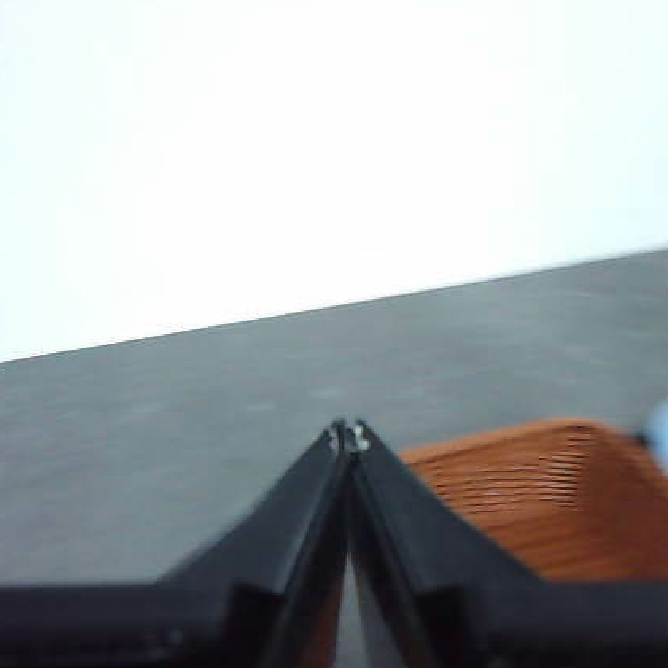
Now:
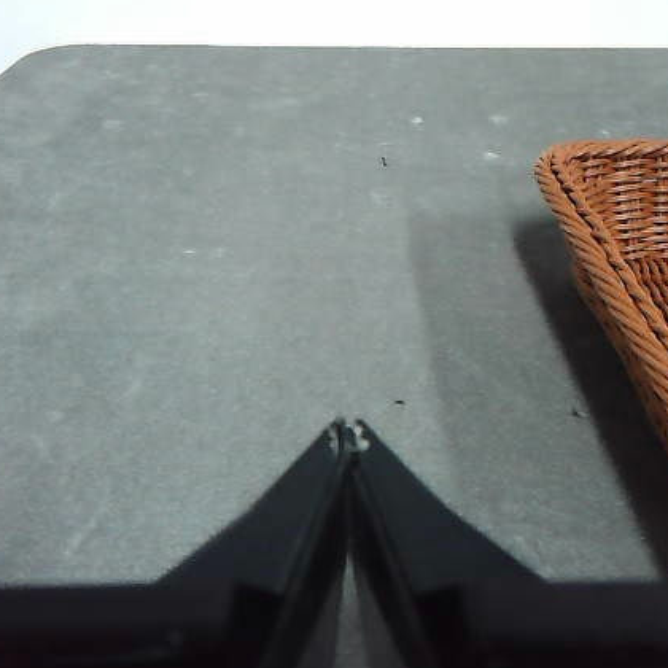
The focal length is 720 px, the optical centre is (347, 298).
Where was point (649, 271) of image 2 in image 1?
hidden
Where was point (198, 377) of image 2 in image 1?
out of view
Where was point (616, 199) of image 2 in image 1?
hidden
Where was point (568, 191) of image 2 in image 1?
hidden
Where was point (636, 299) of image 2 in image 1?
hidden
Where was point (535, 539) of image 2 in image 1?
out of view
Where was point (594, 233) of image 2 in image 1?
hidden
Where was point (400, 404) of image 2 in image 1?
out of view
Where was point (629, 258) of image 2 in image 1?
hidden
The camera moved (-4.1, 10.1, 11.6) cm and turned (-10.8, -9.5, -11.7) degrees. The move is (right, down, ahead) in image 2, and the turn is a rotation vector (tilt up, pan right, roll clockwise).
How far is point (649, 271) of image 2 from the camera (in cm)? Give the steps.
Match in image 1: hidden, so can't triangulate
Depth ≈ 37.0 cm
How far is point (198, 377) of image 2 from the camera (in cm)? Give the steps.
Match in image 1: out of view, so can't triangulate
Depth ≈ 31.1 cm
